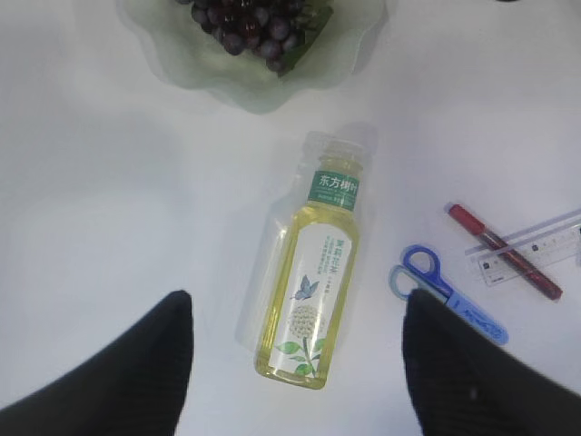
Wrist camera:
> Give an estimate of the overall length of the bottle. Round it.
22 centimetres
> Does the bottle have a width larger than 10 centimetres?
no
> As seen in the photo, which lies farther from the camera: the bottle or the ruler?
the ruler
